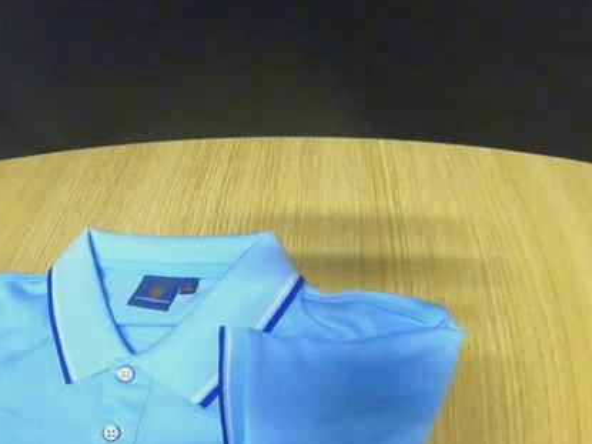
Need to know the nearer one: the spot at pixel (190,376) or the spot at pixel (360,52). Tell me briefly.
The spot at pixel (190,376), by the look of it.
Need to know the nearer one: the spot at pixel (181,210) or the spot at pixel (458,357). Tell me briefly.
The spot at pixel (458,357), by the look of it.
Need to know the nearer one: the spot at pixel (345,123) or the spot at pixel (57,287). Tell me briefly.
The spot at pixel (57,287), by the look of it.
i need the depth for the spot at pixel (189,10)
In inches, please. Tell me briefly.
11.0 in.
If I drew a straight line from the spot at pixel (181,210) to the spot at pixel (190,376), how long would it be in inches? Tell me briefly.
I get 6.1 in.
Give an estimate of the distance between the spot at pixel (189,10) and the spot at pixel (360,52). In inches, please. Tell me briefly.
Roughly 4.7 in.
